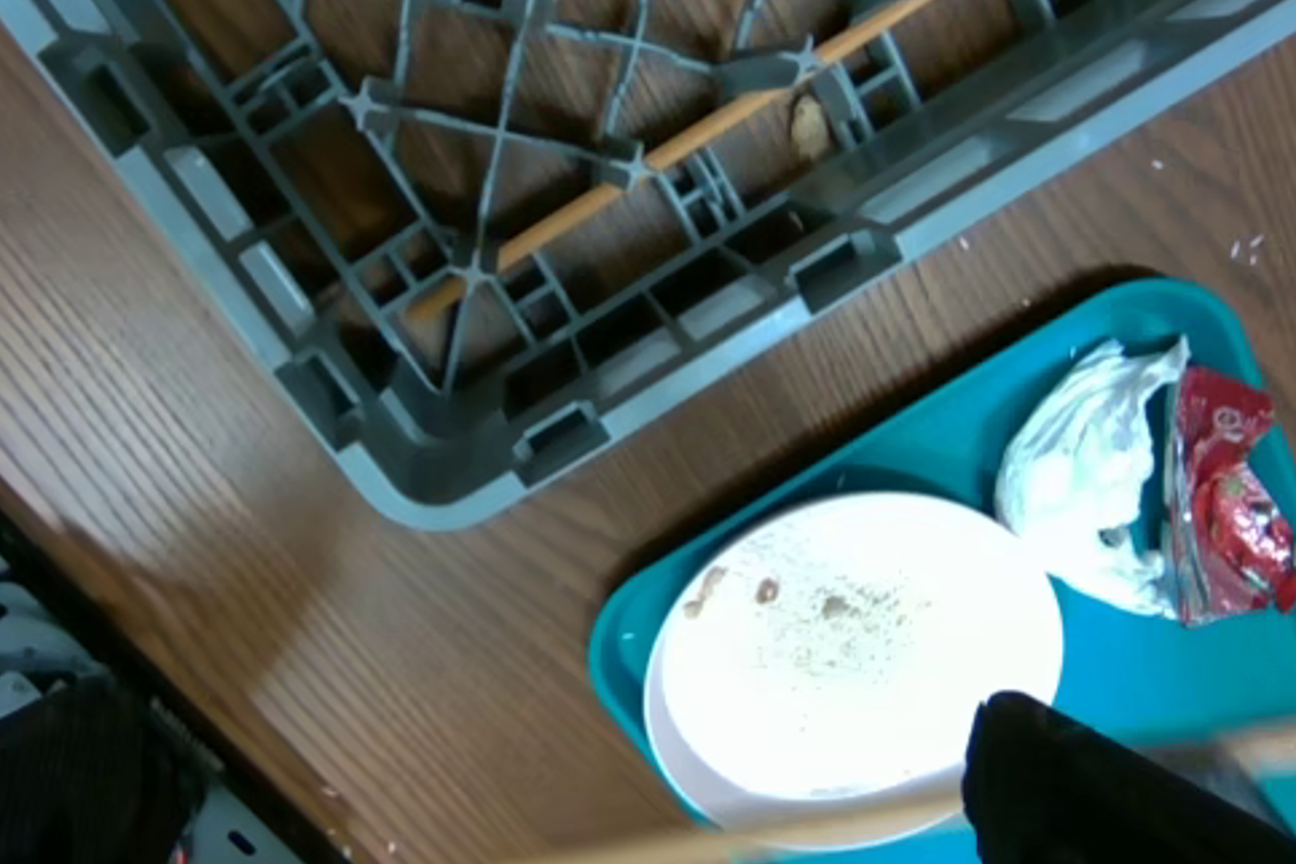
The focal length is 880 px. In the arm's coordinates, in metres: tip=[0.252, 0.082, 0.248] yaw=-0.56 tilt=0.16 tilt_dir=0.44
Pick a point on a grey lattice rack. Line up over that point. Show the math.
Grey lattice rack: pixel (449, 433)
Where the gripper would land: (498, 299)
Offset right in the image ≈ -0.018 m
Offset up in the image ≈ -0.039 m
Image right, in the arm's axes = (cos(yaw), sin(yaw)) = (cos(-0.56), sin(-0.56)) = (0.847, -0.531)
Image up, in the arm's axes = (-sin(yaw), cos(yaw)) = (0.531, 0.847)
Move = offset right × image right + offset up × image up = -0.018 × (0.847, -0.531) + (-0.039) × (0.531, 0.847) = (-0.036, -0.023) m
Goal = tip + move = (0.252, 0.082) + (-0.036, -0.023) = (0.216, 0.059) m
Length of the move = √((-0.036)² + (-0.023)²) = 0.043 m
Lined up already (within 0.02 m)? 0.043 ≥ 0.02, so no
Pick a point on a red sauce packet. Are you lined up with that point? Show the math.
Red sauce packet: pixel (1230, 546)
Where the gripper would land: (498, 299)
Offset right in the image ≈ 0.316 m
Offset up in the image ≈ -0.108 m
Image right, in the arm's axes = (cos(yaw), sin(yaw)) = (cos(-0.56), sin(-0.56)) = (0.847, -0.531)
Image up, in the arm's axes = (-sin(yaw), cos(yaw)) = (0.531, 0.847)
Move = offset right × image right + offset up × image up = 0.316 × (0.847, -0.531) + (-0.108) × (0.531, 0.847) = (0.210, -0.259) m
Goal = tip + move = (0.252, 0.082) + (0.210, -0.259) = (0.462, -0.177) m
Length of the move = √(0.210² + (-0.259)²) = 0.333 m
Lined up (within 0.02 m)? 0.333 ≥ 0.02, so no
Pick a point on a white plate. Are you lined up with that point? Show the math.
White plate: pixel (782, 741)
Where the gripper would land: (498, 299)
Offset right in the image ≈ 0.130 m
Offset up in the image ≈ -0.210 m
Image right, in the arm's axes = (cos(yaw), sin(yaw)) = (cos(-0.56), sin(-0.56)) = (0.847, -0.531)
Image up, in the arm's axes = (-sin(yaw), cos(yaw)) = (0.531, 0.847)
Move = offset right × image right + offset up × image up = 0.130 × (0.847, -0.531) + (-0.210) × (0.531, 0.847) = (-0.001, -0.247) m
Goal = tip + move = (0.252, 0.082) + (-0.001, -0.247) = (0.251, -0.165) m
Length of the move = √((-0.001)² + (-0.247)²) = 0.247 m
Lined up (within 0.02 m)? 0.247 ≥ 0.02, so no
